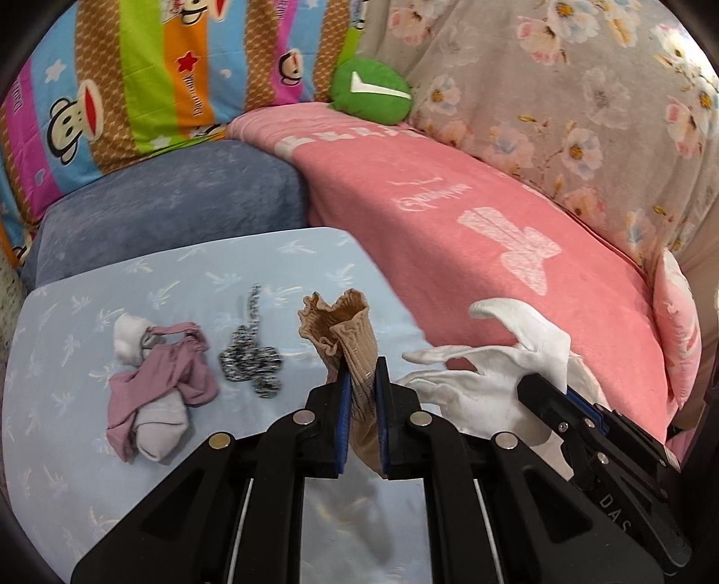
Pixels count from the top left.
Camera distance of the surface at (151, 444) in centimeters? Answer in a sentence.
The surface at (151, 444) lies at roughly 15.1 centimeters from the camera.
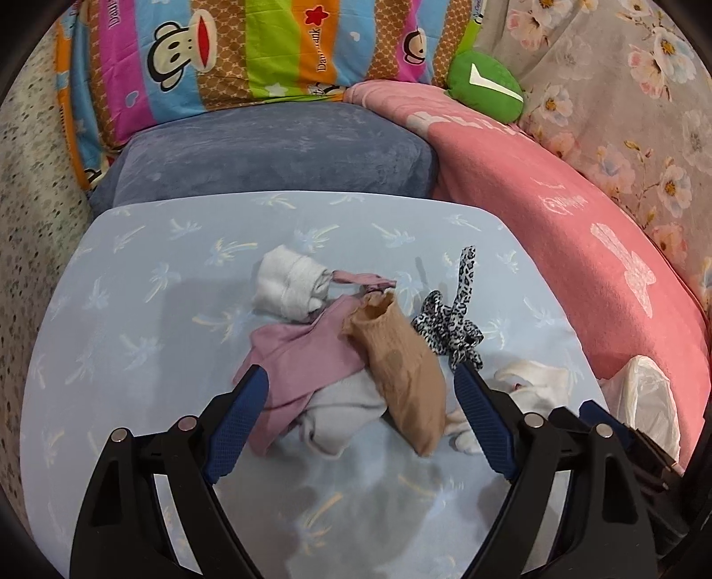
Camera distance of the surface at (180, 143) in centimeters? Answer in a sentence.
The surface at (180, 143) lies at roughly 39.6 centimeters from the camera.
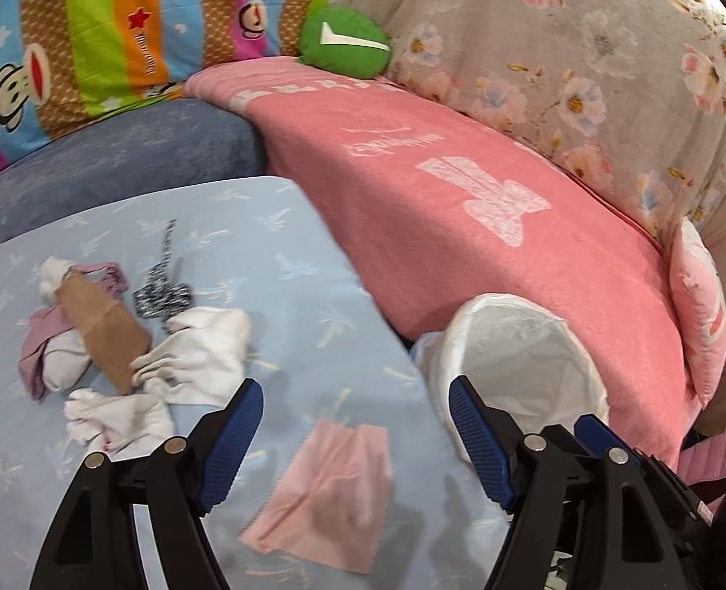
Camera distance of the surface at (230, 227) in centimeters? Answer in a sentence.
The surface at (230, 227) lies at roughly 35.6 centimeters from the camera.
